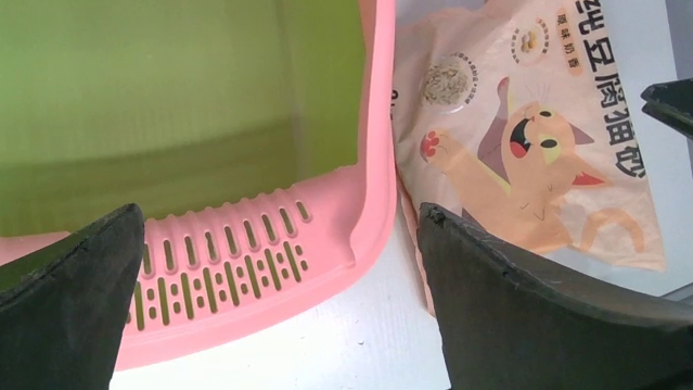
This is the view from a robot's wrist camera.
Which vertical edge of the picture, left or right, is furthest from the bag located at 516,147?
Left
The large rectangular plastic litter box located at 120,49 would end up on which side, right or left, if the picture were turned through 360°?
Left
